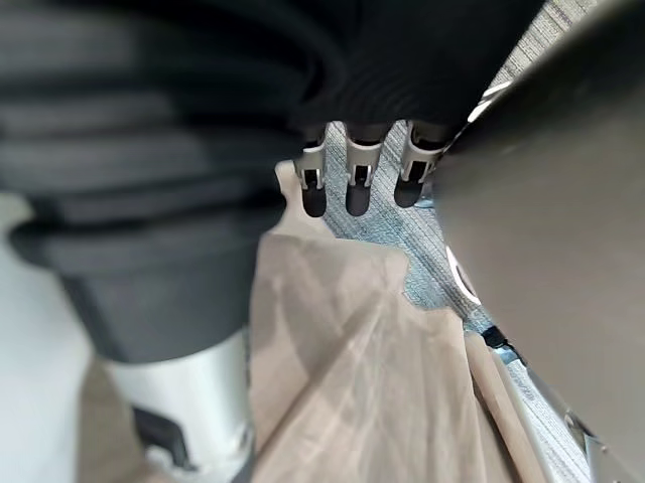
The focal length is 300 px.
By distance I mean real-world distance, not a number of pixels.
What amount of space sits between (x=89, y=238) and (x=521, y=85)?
0.325 ft

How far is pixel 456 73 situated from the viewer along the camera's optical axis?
0.070 metres

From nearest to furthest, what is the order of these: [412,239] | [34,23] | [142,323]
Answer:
[34,23] → [142,323] → [412,239]

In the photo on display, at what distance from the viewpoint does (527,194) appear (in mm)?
75

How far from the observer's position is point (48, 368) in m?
0.117

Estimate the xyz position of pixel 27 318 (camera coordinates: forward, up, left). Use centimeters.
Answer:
(11.4, -2.5, 10.8)

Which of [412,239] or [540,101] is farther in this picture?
[412,239]

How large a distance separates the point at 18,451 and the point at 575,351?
18.2 cm

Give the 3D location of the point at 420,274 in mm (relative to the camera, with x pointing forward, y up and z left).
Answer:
(673, -46, -235)

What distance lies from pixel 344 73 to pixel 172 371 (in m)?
0.076

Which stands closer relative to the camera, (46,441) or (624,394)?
(624,394)

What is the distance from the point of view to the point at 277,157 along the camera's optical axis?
0.061m

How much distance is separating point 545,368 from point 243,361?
8.8cm

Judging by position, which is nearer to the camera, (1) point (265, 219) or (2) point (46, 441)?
(1) point (265, 219)

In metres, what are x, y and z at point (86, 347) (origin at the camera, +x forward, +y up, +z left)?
(0.131, -0.041, 0.098)

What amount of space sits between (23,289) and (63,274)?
0.293 ft

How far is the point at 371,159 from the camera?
0.489 ft

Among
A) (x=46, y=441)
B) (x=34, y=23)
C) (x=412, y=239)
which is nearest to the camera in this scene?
(x=34, y=23)

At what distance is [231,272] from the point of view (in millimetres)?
65

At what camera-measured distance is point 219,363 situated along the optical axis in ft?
0.239

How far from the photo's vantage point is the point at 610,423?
0.250ft

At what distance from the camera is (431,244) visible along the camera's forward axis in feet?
2.185

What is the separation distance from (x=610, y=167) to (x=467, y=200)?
39 millimetres
